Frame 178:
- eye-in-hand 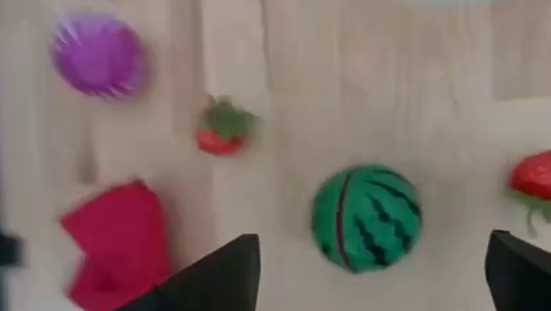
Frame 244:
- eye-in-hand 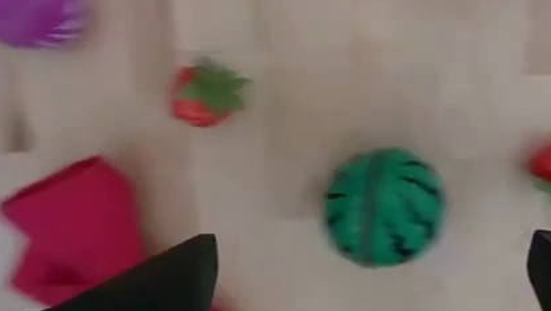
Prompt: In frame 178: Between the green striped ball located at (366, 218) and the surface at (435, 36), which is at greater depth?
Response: The surface at (435, 36).

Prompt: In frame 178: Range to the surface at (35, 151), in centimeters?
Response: 35.7 cm.

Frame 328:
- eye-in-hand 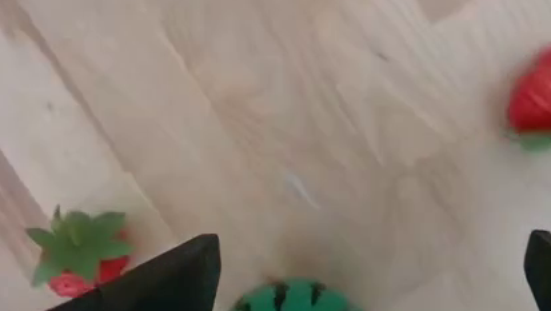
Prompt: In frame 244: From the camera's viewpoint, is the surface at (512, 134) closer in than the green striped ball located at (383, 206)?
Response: No.

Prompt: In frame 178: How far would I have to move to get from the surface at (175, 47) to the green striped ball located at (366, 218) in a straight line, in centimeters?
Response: 18.6 cm.

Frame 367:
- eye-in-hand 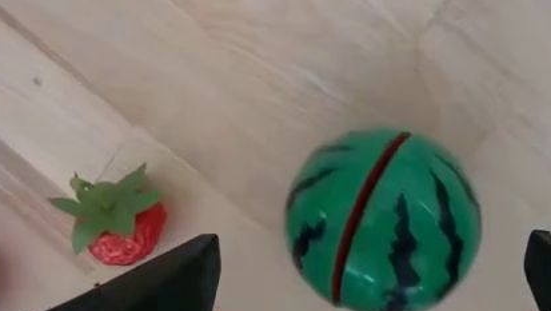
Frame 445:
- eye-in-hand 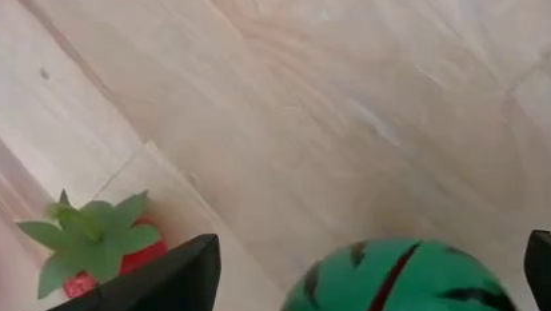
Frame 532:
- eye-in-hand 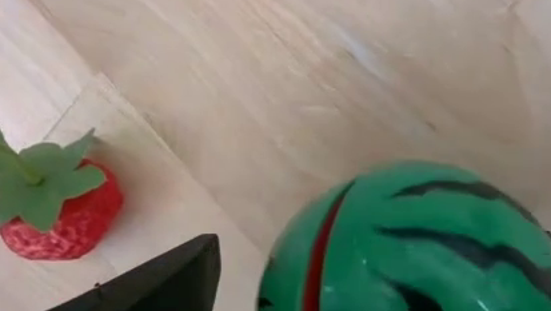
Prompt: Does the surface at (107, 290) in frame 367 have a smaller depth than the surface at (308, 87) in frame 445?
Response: Yes.

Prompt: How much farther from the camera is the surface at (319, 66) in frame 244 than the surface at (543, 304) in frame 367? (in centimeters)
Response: 14.7 cm.

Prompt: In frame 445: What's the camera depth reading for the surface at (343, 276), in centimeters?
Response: 10.2 cm.

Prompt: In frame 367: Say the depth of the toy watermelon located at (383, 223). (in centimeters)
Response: 11.6 cm.

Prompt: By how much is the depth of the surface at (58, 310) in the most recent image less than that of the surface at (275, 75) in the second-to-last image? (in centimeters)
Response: 6.5 cm.

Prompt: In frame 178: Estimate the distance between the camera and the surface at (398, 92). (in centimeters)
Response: 26.4 cm.

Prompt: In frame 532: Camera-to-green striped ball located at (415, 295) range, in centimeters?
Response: 6.4 cm.

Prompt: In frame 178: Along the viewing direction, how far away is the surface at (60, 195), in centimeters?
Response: 34.9 cm.

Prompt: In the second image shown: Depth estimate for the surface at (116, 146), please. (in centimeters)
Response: 26.5 cm.

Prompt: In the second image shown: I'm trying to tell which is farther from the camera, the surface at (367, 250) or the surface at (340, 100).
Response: The surface at (340, 100).

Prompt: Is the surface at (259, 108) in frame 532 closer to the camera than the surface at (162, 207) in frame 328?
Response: Yes.

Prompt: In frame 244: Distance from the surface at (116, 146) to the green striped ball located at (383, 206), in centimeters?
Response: 16.0 cm.

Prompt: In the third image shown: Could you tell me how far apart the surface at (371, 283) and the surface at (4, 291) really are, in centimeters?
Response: 17.3 cm.

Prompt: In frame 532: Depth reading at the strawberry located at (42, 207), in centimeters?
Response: 11.7 cm.

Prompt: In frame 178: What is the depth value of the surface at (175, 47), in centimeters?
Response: 31.7 cm.

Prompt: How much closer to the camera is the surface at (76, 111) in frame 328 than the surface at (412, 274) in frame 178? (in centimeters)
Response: 5.9 cm.

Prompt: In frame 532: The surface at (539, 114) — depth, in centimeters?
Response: 9.8 cm.

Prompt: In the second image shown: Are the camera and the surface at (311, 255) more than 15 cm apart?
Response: Yes.

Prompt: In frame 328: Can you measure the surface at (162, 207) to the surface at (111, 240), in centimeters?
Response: 2.5 cm.

